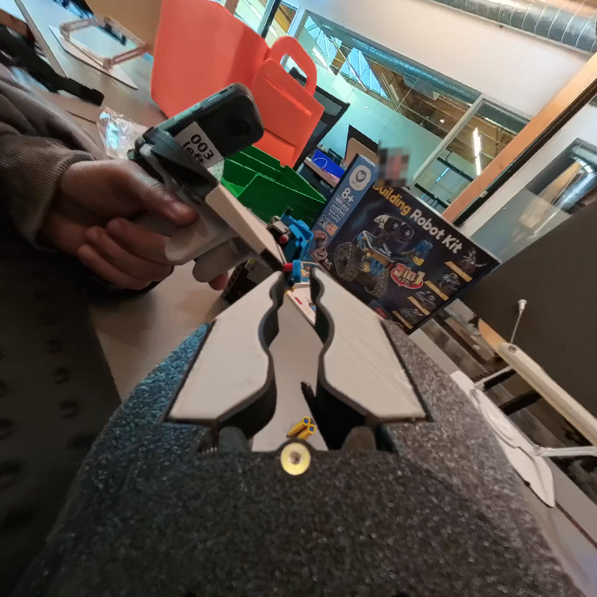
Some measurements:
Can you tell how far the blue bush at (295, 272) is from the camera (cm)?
15 centimeters.
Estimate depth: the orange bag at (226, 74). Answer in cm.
52 centimeters.
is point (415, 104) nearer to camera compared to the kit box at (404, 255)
No.
